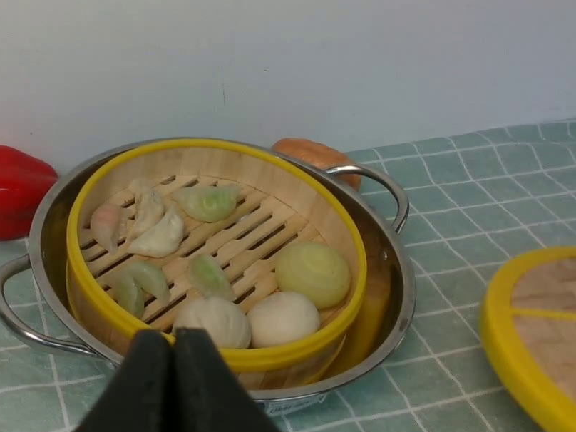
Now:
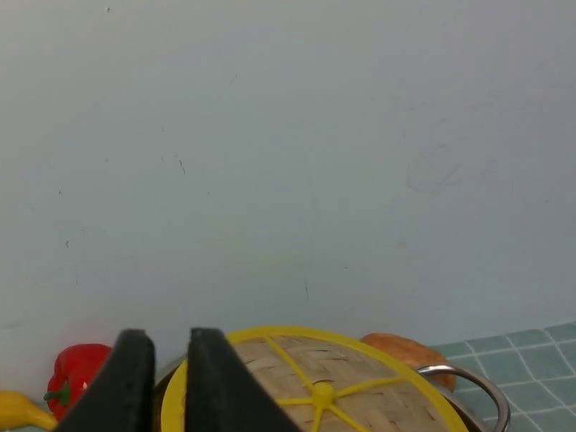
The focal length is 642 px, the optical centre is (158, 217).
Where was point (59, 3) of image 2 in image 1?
out of view
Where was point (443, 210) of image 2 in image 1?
[367, 9]
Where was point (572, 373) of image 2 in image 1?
[468, 178]
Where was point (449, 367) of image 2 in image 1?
[355, 167]
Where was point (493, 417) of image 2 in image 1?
[394, 216]
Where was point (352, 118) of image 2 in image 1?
out of view
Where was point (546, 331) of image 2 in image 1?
[450, 140]
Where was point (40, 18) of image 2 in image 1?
out of view
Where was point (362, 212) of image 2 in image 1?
[285, 8]
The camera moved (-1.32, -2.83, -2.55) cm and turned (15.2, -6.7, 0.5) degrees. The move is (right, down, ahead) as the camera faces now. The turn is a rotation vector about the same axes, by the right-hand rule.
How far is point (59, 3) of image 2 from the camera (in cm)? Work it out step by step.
Match in image 1: out of view, so can't triangulate
Depth ≈ 46.2 cm
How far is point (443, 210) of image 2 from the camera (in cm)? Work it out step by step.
Match in image 1: (367, 9)
Lens distortion: small
Corrected for the turn = (367, 9) rotated by (-15.2, 6.7, -0.5) degrees = (440, 179)
Disparity in y = 179 - 210 = -31 px
Pixels from centre = 179 - 217 = -38 px
Depth = (focal length · move down - pixels from centre · move ahead) / disparity = (642 · (-2.83) - (-38) · (-2.55)) / (-31) = (-1816.86 - 96.9) / (-31) = -1913.76 / (-31) = 61.7 cm
